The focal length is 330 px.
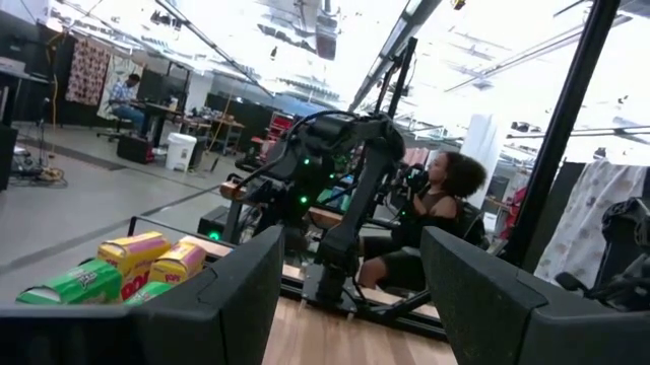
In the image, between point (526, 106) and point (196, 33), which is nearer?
point (526, 106)

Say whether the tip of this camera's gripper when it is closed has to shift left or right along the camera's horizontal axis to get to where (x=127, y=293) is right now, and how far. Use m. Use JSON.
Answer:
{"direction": "left", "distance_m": 0.243}

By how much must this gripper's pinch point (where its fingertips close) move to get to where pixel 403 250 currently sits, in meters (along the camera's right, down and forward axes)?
(0.464, 0.390, 1.925)

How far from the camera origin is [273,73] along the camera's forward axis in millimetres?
5243

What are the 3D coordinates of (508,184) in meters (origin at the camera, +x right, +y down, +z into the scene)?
(2.448, -0.012, 4.415)

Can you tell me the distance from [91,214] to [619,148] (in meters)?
5.533

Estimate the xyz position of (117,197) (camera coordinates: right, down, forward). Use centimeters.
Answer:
(-229.5, 13.5, 357.0)

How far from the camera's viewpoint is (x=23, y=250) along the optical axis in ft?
6.902

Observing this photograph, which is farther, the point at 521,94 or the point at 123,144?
the point at 123,144

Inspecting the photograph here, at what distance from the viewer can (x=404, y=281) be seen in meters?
1.952

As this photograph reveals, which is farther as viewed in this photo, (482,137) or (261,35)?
(261,35)

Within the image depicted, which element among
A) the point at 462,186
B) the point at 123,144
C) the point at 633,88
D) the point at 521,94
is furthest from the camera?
the point at 123,144

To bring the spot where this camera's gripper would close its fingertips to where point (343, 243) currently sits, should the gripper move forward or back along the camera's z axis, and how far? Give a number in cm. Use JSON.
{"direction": "forward", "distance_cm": 60.9}

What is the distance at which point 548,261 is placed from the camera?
3.048 meters

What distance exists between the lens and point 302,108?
17.426 feet

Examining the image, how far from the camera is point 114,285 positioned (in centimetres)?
32.8

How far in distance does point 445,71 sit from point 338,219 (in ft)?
12.927

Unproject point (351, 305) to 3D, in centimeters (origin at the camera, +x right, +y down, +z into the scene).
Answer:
(5.6, 27.3, 74.0)

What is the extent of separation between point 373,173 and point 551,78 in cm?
457.8

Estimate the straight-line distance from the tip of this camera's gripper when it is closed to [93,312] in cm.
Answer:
8.3

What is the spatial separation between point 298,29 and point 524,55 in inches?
124.58

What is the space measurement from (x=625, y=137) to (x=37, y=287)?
4985 mm

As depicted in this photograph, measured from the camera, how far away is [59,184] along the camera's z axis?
3450 millimetres

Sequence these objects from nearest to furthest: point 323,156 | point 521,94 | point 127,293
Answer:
point 127,293 → point 323,156 → point 521,94

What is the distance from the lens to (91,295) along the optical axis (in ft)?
0.984

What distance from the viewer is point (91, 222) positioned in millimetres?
2773

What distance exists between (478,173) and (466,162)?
10.0cm
